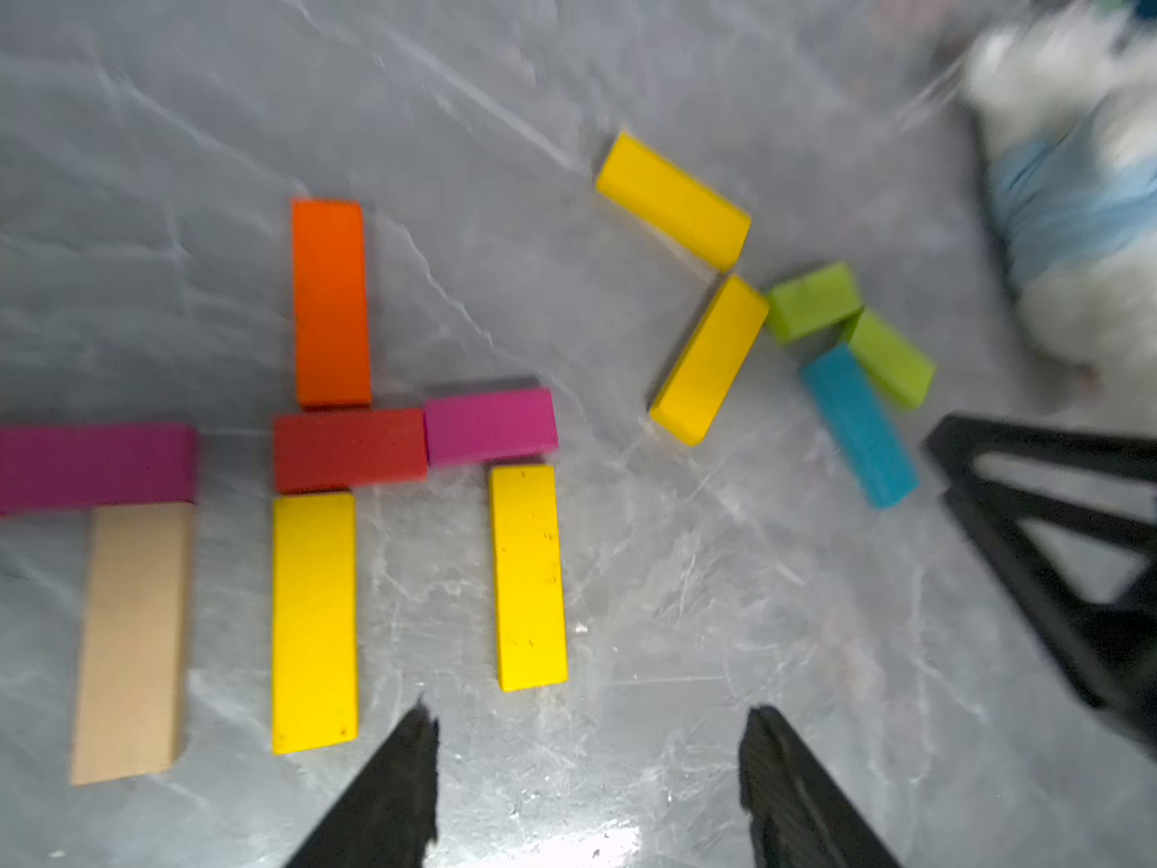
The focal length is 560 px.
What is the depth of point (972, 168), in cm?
42.6
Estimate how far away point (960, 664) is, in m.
0.33
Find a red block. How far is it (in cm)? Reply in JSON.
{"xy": [340, 450], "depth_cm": 23.6}
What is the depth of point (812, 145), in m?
0.38
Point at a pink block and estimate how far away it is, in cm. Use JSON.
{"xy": [485, 426], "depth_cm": 25.8}
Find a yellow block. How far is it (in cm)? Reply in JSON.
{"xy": [641, 182], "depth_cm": 31.0}
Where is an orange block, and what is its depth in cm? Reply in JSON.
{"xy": [329, 224], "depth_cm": 25.3}
